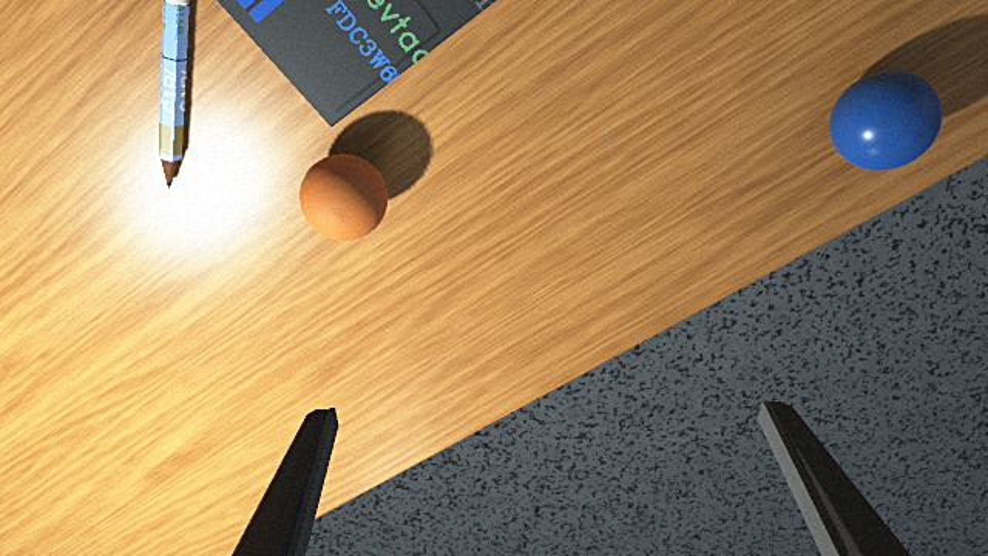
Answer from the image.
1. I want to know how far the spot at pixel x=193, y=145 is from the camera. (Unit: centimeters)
30.3 centimeters
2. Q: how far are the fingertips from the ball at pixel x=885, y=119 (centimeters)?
22.5 centimeters
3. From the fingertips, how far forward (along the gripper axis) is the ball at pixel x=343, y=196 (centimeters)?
16.1 centimeters
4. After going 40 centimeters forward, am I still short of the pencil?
no
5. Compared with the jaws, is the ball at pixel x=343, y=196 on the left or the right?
left
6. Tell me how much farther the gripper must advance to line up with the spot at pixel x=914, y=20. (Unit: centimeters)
20.5 centimeters
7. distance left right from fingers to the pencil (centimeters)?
14.7 centimeters to the left
